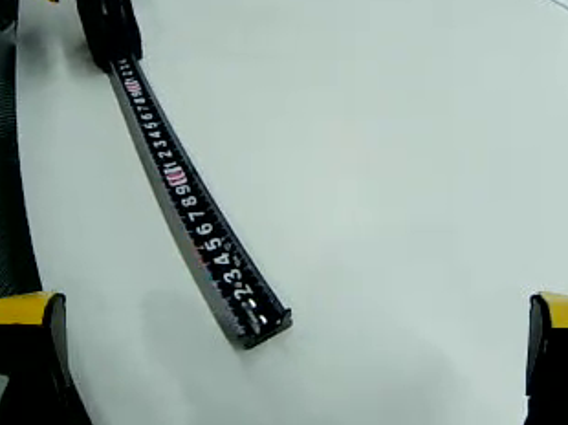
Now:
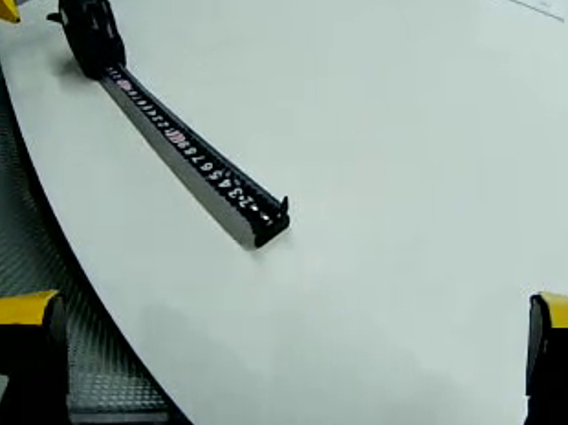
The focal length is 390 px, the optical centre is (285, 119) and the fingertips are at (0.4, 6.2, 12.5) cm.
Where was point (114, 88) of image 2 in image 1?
[121, 88]
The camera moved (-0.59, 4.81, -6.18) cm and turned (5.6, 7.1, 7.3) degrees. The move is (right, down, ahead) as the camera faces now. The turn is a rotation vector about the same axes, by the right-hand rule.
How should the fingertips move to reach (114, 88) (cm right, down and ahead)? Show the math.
In image 1: (121, 88)
Lens distortion: large, but it has little effect on this depth
With the camera's turn undone = (121, 88) rotated by (-5.6, -7.1, -7.3) degrees = (60, 151)
Shift in y = 151 - 88 = 63 px
Pixels from centre = 151 - 119 = 32 px
Depth = (focal length * move down - pixels from centre * move ahead) / shift = (390 * 4.81 - 32 * (-6.18)) / 63 = (1875.9 - (-197.76)) / 63 = 2073.66 / 63 = 32.9 cm
Right of the camera ≈ -15.6 cm
Down from the camera ≈ -2.8 cm
From the fingertips = (right, down, depth) - fingertips = (-15.6, -2.8, 32.9) - (0.4, 6.2, 12.5) = (-16.0, -9.0, 20.4) cm
Between the fingers? no
